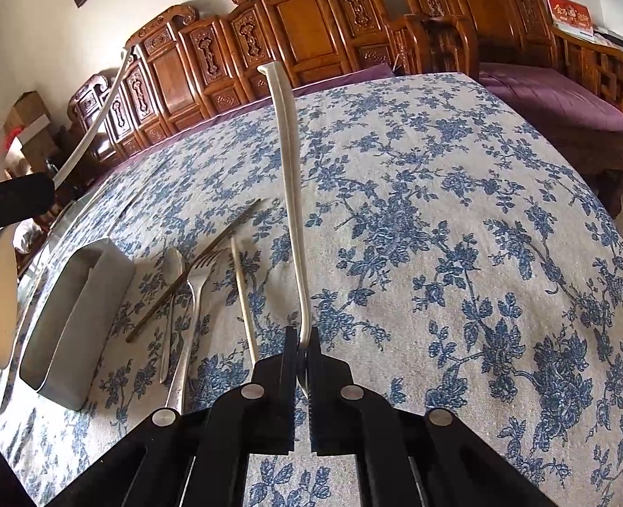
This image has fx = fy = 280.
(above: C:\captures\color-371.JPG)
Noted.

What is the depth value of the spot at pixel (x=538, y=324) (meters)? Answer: 0.133 meters
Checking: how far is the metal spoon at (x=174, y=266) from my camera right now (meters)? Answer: 0.284 meters
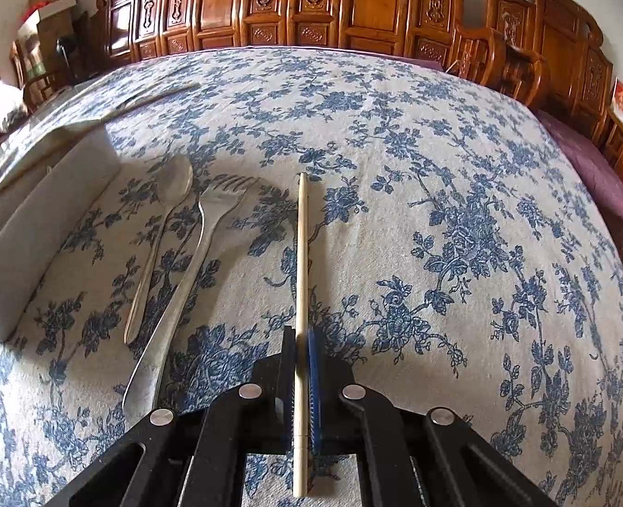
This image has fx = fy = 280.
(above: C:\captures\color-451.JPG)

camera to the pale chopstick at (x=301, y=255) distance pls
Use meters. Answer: 0.154 meters
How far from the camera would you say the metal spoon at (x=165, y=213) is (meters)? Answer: 0.178 meters
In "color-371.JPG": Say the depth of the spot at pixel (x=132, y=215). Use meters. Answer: 0.431 meters
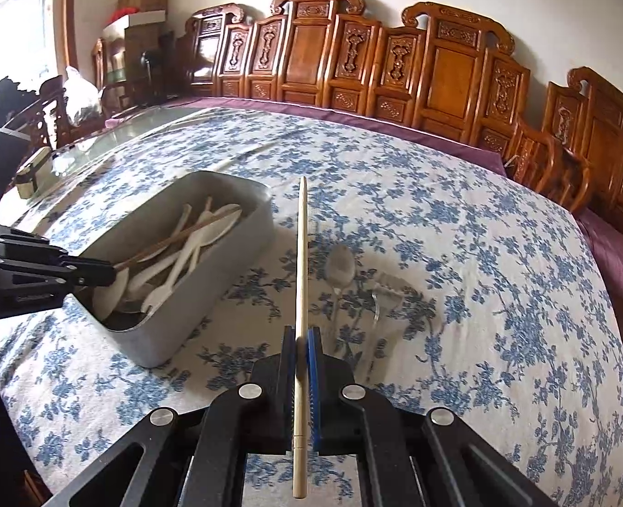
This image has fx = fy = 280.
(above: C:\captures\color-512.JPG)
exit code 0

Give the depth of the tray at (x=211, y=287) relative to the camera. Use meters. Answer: 0.221 meters
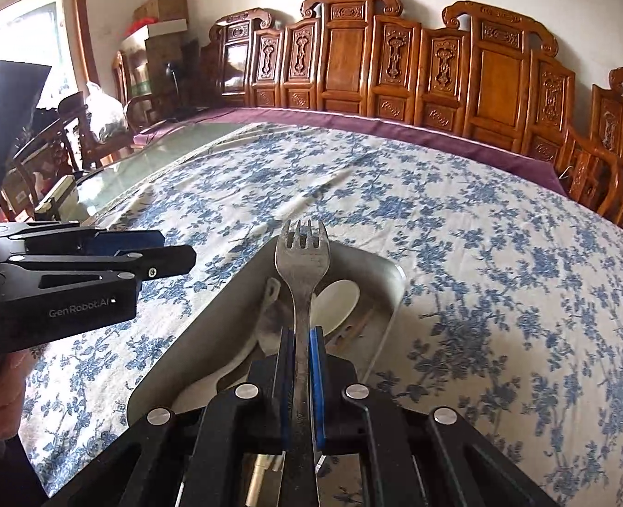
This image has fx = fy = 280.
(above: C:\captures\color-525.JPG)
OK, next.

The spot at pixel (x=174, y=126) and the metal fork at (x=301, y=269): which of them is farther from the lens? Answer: The spot at pixel (x=174, y=126)
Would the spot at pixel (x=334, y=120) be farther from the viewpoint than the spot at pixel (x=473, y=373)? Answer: Yep
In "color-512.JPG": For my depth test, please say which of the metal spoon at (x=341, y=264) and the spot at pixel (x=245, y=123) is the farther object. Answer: The spot at pixel (x=245, y=123)
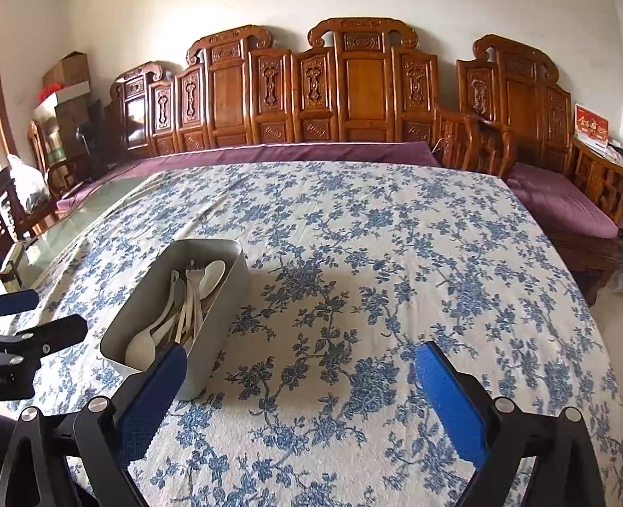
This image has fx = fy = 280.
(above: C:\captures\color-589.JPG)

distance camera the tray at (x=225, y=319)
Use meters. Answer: 0.302 meters
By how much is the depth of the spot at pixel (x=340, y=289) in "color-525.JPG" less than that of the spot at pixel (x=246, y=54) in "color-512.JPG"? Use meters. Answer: 1.047 meters
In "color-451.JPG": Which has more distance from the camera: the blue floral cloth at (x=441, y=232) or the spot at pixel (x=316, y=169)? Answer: The spot at pixel (x=316, y=169)
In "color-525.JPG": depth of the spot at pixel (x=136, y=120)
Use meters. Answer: 1.325 meters
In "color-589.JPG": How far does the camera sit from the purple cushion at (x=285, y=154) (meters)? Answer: 1.166 meters
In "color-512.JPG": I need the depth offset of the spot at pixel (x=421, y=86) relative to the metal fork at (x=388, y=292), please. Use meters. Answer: 0.758 meters
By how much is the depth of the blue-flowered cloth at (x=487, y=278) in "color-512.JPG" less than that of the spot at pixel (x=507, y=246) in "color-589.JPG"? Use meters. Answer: 0.123 meters
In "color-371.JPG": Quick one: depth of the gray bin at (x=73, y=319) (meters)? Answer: 0.204 meters
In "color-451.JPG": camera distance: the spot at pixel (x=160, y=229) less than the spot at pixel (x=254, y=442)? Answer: Nope
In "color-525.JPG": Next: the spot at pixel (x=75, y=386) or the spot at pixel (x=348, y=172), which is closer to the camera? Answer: The spot at pixel (x=75, y=386)
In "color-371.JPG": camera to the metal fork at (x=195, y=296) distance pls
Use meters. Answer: 0.241 meters
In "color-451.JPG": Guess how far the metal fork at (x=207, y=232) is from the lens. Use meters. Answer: 0.168 meters
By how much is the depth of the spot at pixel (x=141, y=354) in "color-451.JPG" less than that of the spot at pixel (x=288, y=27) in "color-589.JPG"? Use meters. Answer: 0.979 meters
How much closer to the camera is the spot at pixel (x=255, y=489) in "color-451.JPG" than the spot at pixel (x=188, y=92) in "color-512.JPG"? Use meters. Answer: 1.455 meters
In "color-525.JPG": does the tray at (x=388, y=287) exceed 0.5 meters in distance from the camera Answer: Nope
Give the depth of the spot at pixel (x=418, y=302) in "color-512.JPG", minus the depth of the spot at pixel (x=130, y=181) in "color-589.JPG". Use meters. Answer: -0.569 meters
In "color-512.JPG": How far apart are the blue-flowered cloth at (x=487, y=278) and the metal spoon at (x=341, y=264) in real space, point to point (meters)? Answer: 0.176 meters
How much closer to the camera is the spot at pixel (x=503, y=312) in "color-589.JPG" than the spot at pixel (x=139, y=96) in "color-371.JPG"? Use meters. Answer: 0.880 meters
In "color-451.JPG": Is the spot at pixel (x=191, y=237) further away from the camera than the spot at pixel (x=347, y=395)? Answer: Yep
